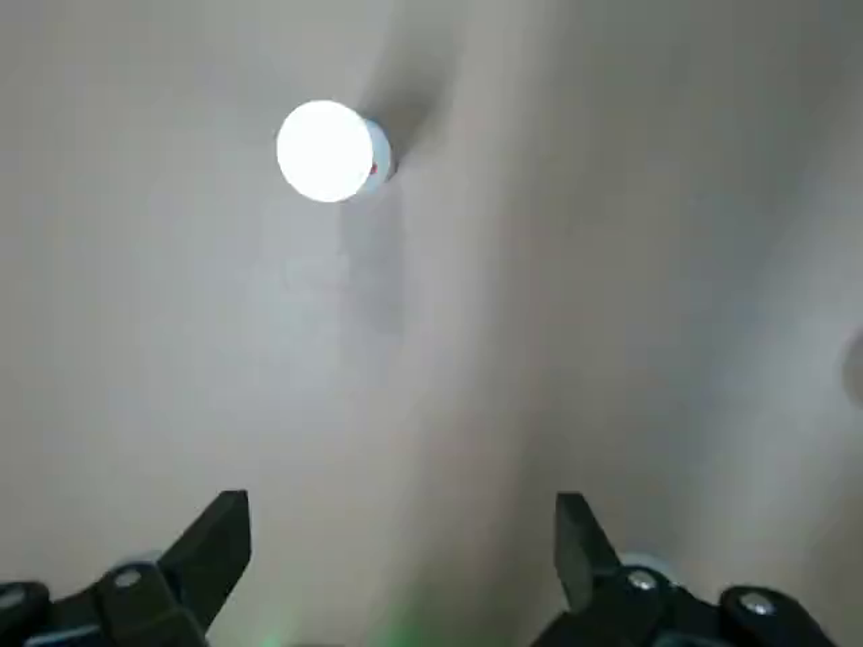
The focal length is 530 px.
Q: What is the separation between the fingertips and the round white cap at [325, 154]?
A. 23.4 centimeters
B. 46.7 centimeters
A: A
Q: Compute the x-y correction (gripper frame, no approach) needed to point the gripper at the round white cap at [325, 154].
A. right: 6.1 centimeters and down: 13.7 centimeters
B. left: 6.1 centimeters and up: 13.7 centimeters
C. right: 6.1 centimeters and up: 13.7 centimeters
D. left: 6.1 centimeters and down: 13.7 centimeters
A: B
